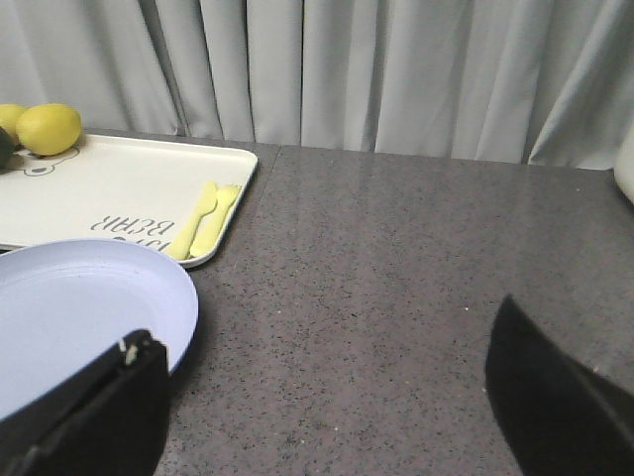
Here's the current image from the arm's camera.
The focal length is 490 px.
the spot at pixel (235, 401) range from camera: 36.0 centimeters
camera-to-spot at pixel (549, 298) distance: 47.4 centimeters
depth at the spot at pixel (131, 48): 68.3 centimeters
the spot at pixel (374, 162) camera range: 70.8 centimeters
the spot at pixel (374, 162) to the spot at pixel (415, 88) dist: 11.4 centimeters
